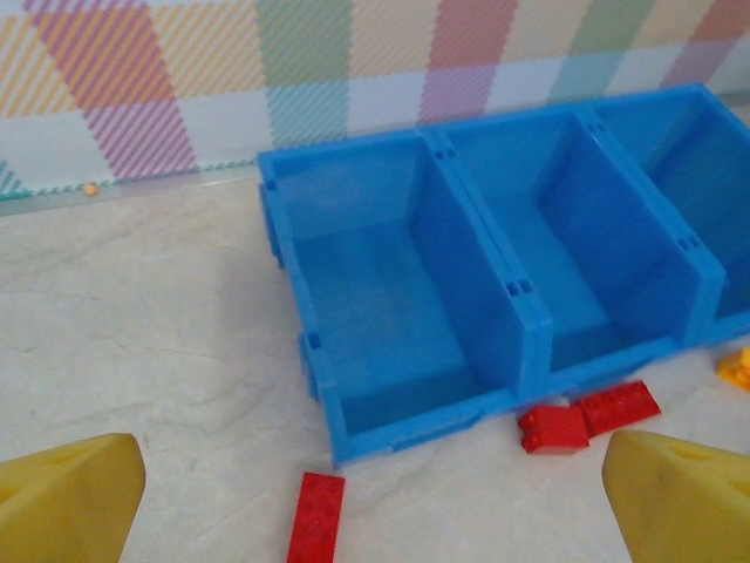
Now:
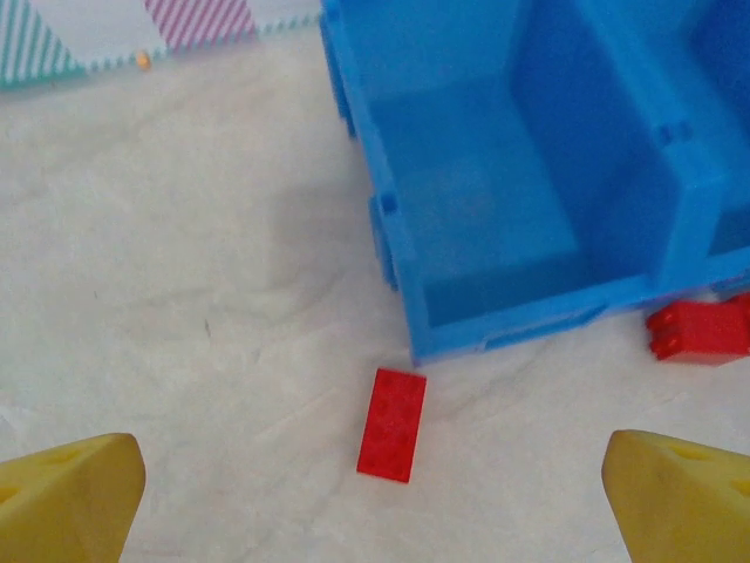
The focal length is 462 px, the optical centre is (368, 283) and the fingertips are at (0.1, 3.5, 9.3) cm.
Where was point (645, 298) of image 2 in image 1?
[511, 406]
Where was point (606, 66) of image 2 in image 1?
[471, 234]
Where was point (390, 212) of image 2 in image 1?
[316, 349]
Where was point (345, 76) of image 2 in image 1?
[279, 232]
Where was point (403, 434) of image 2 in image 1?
[325, 532]
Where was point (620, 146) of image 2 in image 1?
[484, 290]
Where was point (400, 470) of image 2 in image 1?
out of view
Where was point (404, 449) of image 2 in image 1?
[326, 546]
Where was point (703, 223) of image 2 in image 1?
[542, 352]
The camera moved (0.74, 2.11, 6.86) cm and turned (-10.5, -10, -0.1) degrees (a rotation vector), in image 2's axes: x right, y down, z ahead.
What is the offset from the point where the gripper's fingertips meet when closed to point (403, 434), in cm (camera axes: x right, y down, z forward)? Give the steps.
Same point in image 1: (325, 532)
Lens distortion: small
With the camera's turn undone = (325, 532) rotated by (10.5, 10, 0.1) degrees = (406, 431)
Parallax in x = 406 − 403 = 3 px, too small to triangulate
Estimated depth ≈ 27.3 cm
Right of the camera = (x − centre x) × depth / focal length = (403 − 368) × 27.3 / 462 = 2.1 cm
Down from the camera = (y − centre y) × depth / focal length = (434 − 283) × 27.3 / 462 = 8.9 cm
From the fingertips = (right, down, depth) − fingertips = (2.1, 8.9, 27.3) − (0.1, 3.5, 9.3) = (2.0, 5.4, 18.0) cm
Is that point where the fingertips would close? no
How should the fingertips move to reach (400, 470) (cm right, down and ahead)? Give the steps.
Same point in image 1: out of view, so can't triangulate
Estimated depth ≈ 26.7 cm
Right of the camera = (x − centre x) × depth / focal length = (400 − 368) × 26.7 / 462 = 1.8 cm
Down from the camera = (y − centre y) × depth / focal length = (470 − 283) × 26.7 / 462 = 10.8 cm
From the fingertips = (right, down, depth) − fingertips = (1.8, 10.8, 26.7) − (0.1, 3.5, 9.3) = (1.7, 7.3, 17.4) cm
Is that point where the fingertips would close? no
